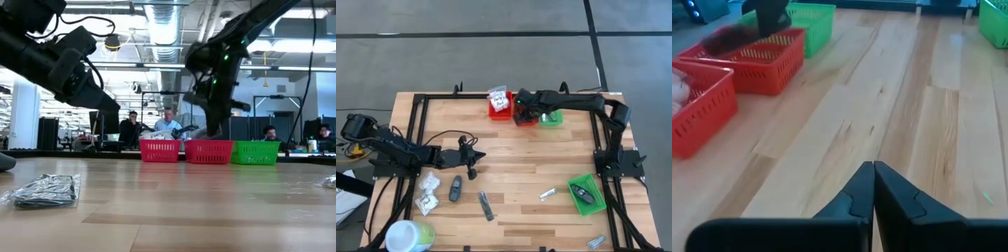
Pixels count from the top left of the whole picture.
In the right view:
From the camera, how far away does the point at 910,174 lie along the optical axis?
8.50 inches

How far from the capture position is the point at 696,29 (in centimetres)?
299.9

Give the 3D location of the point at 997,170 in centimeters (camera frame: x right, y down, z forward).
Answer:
(15.2, 4.2, 20.8)

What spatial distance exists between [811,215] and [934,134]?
0.509 ft

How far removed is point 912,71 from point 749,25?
260 mm

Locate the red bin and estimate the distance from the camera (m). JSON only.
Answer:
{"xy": [690, 116], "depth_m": 0.237}

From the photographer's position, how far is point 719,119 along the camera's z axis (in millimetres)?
279

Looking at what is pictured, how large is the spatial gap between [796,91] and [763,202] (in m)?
0.17

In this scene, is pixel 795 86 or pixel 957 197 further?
pixel 795 86

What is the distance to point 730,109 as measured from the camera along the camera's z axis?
29.4cm

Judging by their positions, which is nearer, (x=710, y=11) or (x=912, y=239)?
(x=912, y=239)

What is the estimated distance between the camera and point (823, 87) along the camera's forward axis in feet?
1.11

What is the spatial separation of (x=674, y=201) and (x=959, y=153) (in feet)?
0.93

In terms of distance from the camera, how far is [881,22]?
0.50m

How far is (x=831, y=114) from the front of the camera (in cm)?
29.1

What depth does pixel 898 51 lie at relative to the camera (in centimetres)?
39.4

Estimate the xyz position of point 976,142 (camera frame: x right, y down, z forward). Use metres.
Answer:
(0.147, 0.018, 0.234)

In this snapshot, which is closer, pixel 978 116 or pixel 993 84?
pixel 978 116
